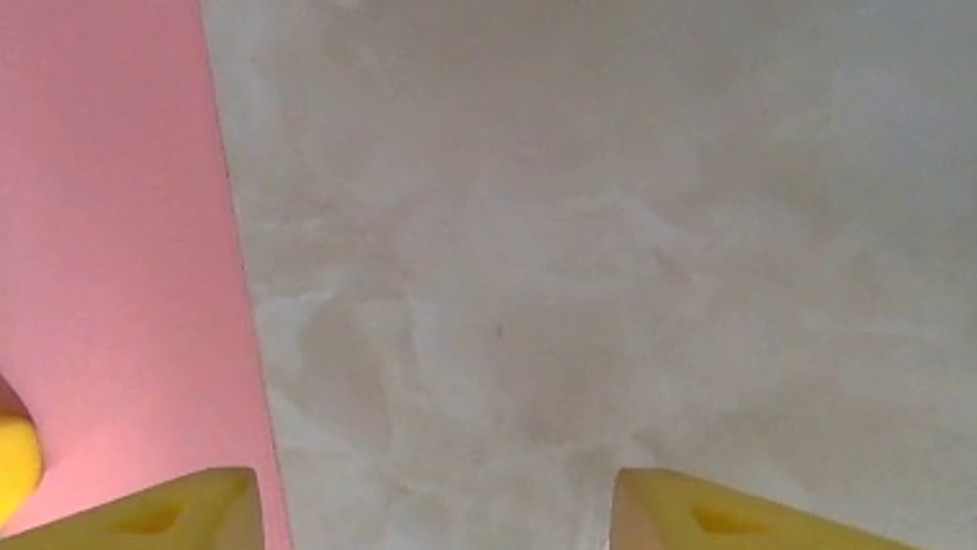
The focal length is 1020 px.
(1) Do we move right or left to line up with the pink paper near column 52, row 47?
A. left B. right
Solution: A
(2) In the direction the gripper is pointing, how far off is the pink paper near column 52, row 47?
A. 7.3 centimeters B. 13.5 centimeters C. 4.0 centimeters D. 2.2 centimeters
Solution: B
